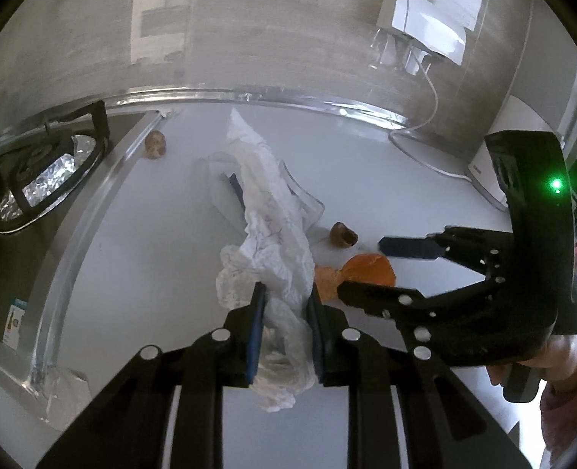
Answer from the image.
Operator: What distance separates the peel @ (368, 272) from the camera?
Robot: Roughly 15.0 centimetres
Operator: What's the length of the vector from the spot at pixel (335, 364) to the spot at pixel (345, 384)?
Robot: Roughly 0.9 centimetres
